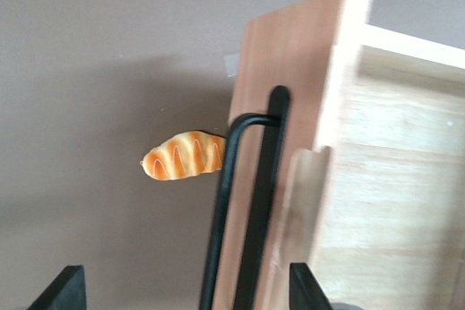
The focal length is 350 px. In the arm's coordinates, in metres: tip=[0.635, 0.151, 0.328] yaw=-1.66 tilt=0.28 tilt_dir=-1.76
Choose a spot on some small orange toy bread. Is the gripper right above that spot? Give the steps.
Small orange toy bread: at (184, 155)
Where the gripper would land: (132, 136)
Offset right in the picture ≈ 0.063 m
Offset up in the picture ≈ -0.022 m
Picture right, in the arm's axes = (cos(yaw), sin(yaw)) = (cos(-1.66), sin(-1.66)) = (-0.089, -0.996)
Picture up, in the arm's axes = (-sin(yaw), cos(yaw)) = (0.996, -0.089)
Move = offset right × picture right + offset up × picture up = 0.063 × (-0.089, -0.996) + (-0.022) × (0.996, -0.089) = (-0.028, -0.061) m
Goal = tip + move = (0.635, 0.151) + (-0.028, -0.061) = (0.607, 0.090) m
Distance to move = √((-0.028)² + (-0.061)²) = 0.067 m
Lined up (within 0.02 m)? 0.067 ≥ 0.02, so no
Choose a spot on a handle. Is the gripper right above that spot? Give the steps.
Handle: at (258, 220)
Where the gripper would land: (132, 136)
Offset right in the picture ≈ 0.063 m
Offset up in the picture ≈ -0.015 m
Picture right, in the arm's axes = (cos(yaw), sin(yaw)) = (cos(-1.66), sin(-1.66)) = (-0.089, -0.996)
Picture up, in the arm's axes = (-sin(yaw), cos(yaw)) = (0.996, -0.089)
Move = offset right × picture right + offset up × picture up = 0.063 × (-0.089, -0.996) + (-0.015) × (0.996, -0.089) = (-0.021, -0.061) m
Goal = tip + move = (0.635, 0.151) + (-0.021, -0.061) = (0.614, 0.090) m
Distance to move = √((-0.021)² + (-0.061)²) = 0.065 m
Lined up (within 0.02 m)? 0.065 ≥ 0.02, so no
